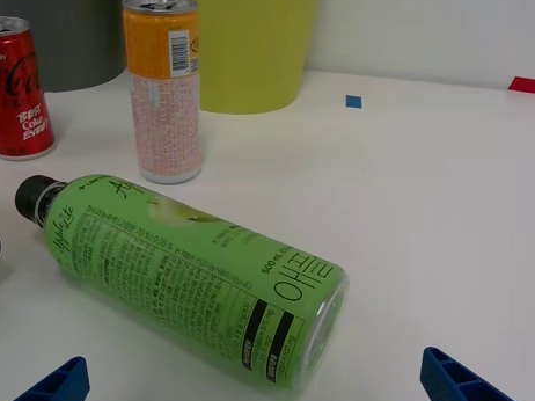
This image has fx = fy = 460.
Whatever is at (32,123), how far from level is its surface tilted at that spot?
89°
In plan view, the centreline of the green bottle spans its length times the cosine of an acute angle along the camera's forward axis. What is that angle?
64°
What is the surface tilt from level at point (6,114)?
89°
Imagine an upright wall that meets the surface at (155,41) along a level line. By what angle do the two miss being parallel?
1°
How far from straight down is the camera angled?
57°
